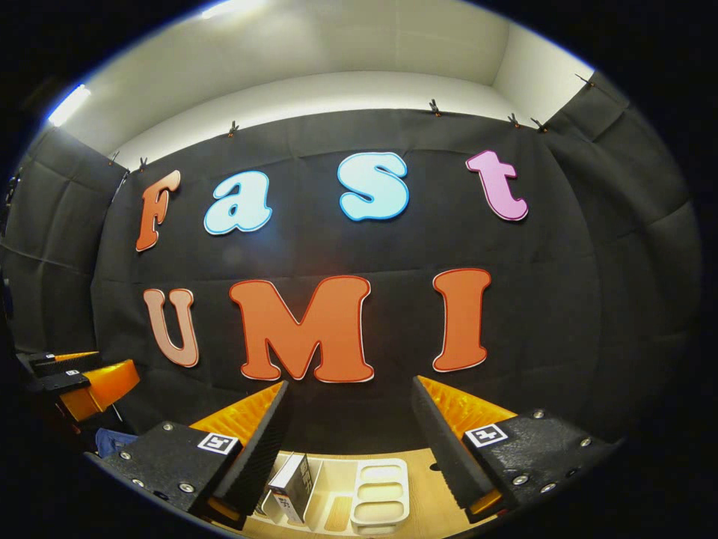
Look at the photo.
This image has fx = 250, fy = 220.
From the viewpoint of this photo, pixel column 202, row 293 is 52.7 centimetres away.
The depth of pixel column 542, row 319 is 47.4 centimetres.
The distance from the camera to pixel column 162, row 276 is 53.6 centimetres.
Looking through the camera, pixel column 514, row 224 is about 49.2 centimetres away.
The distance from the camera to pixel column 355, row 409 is 50.9 centimetres.
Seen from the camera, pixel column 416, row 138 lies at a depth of 54.0 centimetres.
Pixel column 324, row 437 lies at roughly 51.2 centimetres from the camera.
